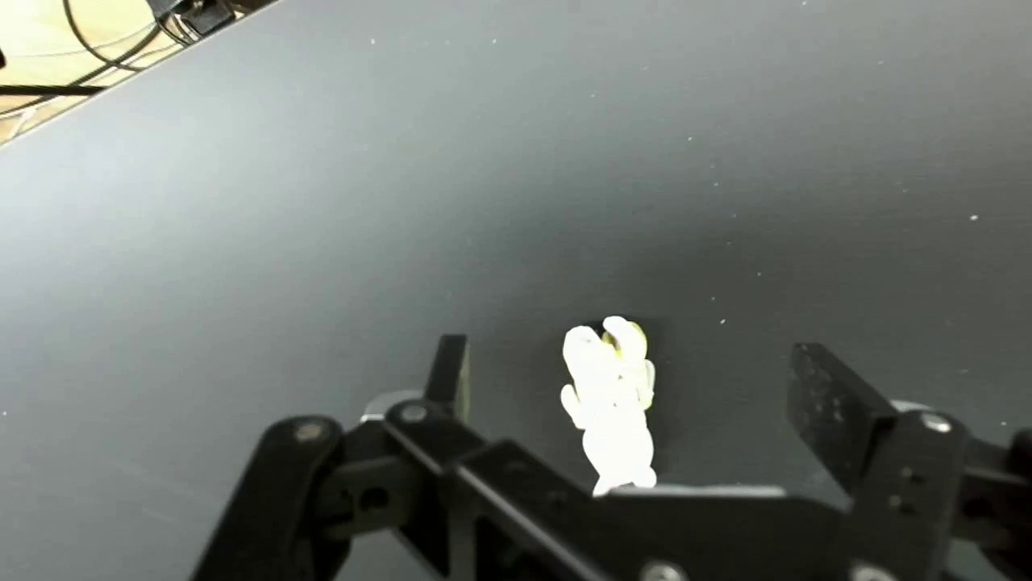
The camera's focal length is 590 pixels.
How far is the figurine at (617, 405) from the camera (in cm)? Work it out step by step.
Real span ≈ 4.4 cm
Endpoints: (564, 406), (650, 405)
Apparent span = √((650 − 564)² + (406 − 405)²) = 86 px
Distance = focal length × real span / apparent span = 590 × 4.4 / 86 = 30.2 cm
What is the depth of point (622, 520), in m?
0.080
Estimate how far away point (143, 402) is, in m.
0.323
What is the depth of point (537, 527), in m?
0.080
